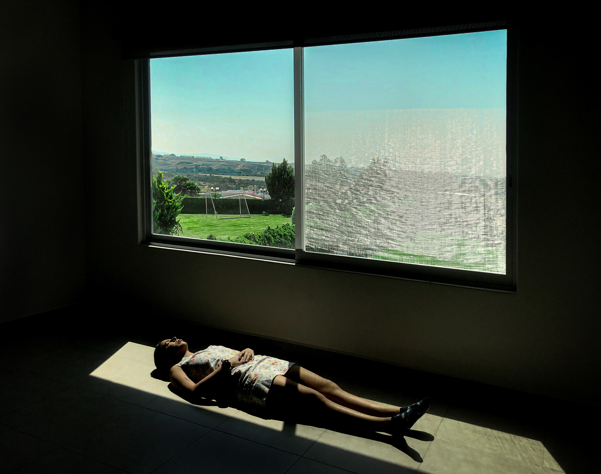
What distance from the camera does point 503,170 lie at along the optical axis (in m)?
2.71

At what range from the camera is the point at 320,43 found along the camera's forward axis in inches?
124

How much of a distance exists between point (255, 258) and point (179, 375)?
1.11m

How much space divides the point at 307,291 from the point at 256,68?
1.73m

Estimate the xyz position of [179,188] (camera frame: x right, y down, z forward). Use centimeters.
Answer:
(-105, -42, 406)

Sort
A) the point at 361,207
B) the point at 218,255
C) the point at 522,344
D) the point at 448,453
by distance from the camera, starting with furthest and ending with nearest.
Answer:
the point at 218,255, the point at 361,207, the point at 522,344, the point at 448,453

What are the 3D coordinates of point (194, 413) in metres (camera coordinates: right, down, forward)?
(-0.59, 0.98, 2.60)

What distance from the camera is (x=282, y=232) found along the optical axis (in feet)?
11.6

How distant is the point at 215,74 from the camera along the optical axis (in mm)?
3732

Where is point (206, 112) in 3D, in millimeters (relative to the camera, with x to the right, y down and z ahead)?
(-772, -1016, 3818)

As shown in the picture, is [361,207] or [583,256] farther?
[361,207]

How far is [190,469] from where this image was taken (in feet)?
6.85

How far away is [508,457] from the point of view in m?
2.19

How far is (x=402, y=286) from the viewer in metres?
2.97

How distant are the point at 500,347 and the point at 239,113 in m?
2.49

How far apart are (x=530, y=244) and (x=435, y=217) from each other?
0.57m

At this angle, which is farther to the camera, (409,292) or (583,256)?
(409,292)

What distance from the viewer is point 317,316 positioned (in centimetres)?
329

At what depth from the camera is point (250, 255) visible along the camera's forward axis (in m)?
3.66

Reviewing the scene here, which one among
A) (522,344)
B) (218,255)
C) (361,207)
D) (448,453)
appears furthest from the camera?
(218,255)

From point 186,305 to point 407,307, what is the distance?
6.21ft

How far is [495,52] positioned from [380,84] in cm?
69

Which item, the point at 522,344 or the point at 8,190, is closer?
the point at 522,344
